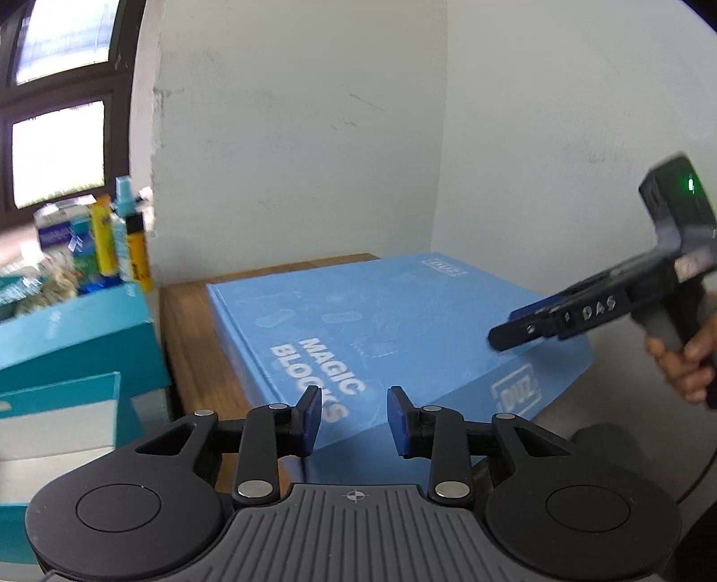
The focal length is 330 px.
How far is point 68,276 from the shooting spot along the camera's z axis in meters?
0.282

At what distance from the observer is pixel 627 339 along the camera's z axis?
1.346ft

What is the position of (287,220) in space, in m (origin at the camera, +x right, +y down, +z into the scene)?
(-0.118, -0.160, 0.558)

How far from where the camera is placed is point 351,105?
0.523 m

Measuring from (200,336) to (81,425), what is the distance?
0.202m

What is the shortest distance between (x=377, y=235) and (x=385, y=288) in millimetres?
349

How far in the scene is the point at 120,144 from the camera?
93.2 centimetres

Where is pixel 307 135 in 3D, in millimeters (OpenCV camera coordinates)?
(-81, -300, 511)

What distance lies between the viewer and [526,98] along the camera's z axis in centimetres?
45.7

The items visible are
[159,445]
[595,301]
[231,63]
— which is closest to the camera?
[159,445]

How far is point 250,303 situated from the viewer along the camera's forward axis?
295 mm

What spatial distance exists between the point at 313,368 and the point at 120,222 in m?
0.321

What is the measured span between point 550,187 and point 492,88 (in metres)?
0.235

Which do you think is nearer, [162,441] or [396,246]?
[162,441]

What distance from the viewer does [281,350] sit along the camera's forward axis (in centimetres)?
22.9

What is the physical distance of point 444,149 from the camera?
2.154ft

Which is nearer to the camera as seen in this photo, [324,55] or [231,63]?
[231,63]

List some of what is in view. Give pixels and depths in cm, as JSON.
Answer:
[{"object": "wooden desk", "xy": [193, 358], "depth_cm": 29.7}]
